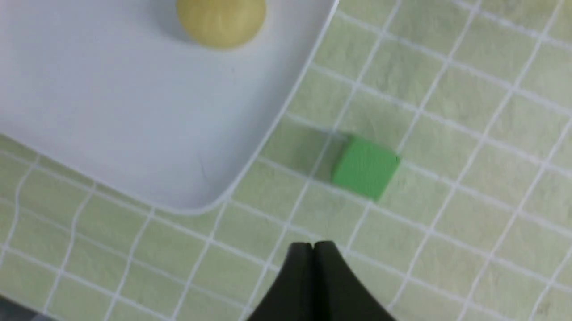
Operator: For my lab report, what is the width of the small green cube at (x=368, y=163)?
Robot: Close to 35 mm.
Operator: distance camera the small green cube at (x=368, y=163)
Robot: Approximately 262 mm.
